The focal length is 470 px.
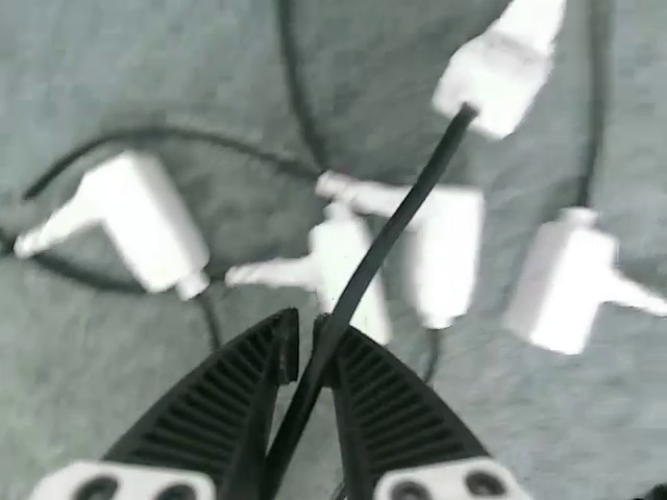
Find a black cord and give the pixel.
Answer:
[386,235]

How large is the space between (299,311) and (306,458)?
0.241ft

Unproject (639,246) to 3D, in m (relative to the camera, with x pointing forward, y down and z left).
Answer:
(0.207, 0.001, -0.136)

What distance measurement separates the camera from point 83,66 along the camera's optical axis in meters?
0.183

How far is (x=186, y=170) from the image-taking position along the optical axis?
19.2 cm

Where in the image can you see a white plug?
(509, 63)

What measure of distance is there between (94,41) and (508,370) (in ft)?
0.727

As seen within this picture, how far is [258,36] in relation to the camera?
0.183m

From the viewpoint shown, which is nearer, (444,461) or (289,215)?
(444,461)

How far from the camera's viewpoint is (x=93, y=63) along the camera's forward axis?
183 mm

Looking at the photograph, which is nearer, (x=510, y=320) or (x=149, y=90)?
(x=149, y=90)

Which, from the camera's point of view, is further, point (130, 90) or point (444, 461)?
point (130, 90)

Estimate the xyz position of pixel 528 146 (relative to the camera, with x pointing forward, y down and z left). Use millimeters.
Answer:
(196, -41, -83)

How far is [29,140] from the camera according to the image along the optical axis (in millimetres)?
187

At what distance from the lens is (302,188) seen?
0.196m

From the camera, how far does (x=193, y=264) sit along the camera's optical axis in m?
0.181

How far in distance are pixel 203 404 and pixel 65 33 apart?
16.1cm

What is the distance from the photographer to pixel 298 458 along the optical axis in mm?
223
